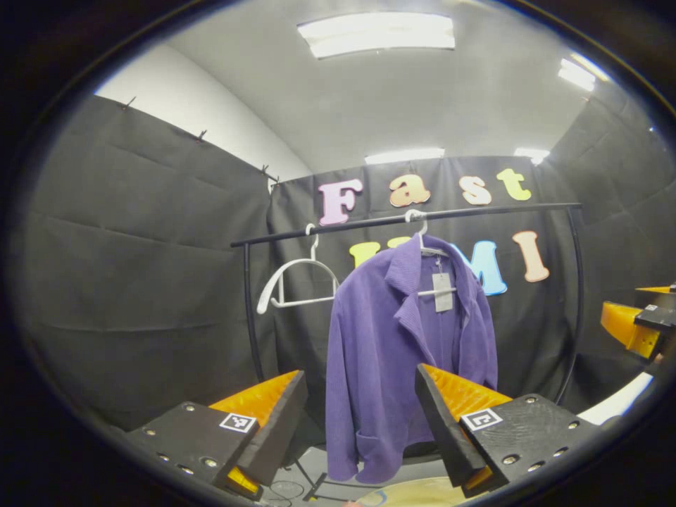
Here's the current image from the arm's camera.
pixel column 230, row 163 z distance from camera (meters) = 1.27
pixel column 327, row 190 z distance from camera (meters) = 1.45
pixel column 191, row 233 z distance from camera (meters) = 0.94
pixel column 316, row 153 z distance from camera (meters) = 2.91
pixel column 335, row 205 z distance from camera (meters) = 1.39
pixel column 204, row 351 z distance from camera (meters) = 0.81
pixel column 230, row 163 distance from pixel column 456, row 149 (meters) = 2.65
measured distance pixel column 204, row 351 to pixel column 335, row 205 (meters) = 1.19
